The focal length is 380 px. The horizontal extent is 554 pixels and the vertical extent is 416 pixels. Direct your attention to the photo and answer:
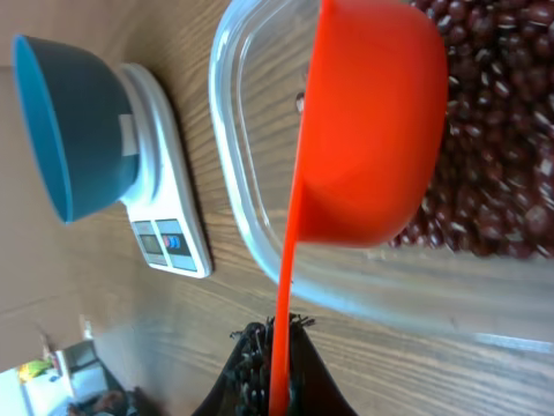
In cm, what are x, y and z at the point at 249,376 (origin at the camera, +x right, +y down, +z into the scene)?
(-0.5, 3.0, 6.6)

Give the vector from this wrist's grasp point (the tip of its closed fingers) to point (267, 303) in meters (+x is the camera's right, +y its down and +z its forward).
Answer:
(-0.009, 0.042, 0.208)

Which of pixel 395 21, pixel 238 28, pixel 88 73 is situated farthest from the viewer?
pixel 88 73

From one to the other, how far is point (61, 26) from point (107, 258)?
1.297ft

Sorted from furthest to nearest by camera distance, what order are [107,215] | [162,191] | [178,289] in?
1. [107,215]
2. [178,289]
3. [162,191]

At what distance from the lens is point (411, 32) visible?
9.8 cm

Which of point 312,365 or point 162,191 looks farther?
point 162,191

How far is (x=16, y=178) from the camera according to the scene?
3.218 feet

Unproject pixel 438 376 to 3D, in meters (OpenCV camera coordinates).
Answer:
(0.083, 0.087, 0.191)

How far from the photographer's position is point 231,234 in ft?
1.06

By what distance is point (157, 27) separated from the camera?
1.123 ft

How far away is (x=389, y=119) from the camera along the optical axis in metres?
0.09

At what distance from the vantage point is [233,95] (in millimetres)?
155

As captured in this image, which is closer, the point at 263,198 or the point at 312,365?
the point at 312,365

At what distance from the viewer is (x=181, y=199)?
1.117 ft

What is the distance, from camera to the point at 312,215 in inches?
3.86

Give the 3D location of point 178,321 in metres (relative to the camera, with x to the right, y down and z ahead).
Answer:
(-0.125, 0.144, 0.478)

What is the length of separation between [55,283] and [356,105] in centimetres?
117.0

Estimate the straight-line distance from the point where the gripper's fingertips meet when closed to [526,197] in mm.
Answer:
81

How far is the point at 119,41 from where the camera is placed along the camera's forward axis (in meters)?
0.42

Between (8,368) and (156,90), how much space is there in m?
1.01

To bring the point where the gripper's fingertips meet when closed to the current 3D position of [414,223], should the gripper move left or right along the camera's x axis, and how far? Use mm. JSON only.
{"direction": "right", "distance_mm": 50}

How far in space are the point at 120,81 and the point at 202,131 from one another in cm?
8.7

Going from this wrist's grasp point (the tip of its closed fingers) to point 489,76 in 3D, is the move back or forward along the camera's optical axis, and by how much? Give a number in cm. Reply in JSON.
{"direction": "forward", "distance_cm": 2.7}

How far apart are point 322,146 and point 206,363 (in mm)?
407

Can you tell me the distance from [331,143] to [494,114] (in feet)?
0.22
